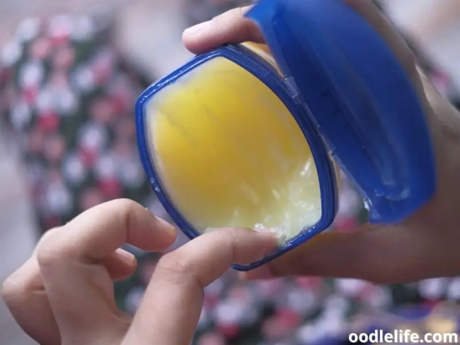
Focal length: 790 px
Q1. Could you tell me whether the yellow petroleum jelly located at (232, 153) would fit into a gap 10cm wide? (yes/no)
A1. yes

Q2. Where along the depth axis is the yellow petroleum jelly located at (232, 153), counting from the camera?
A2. Its depth is about 0.270m.

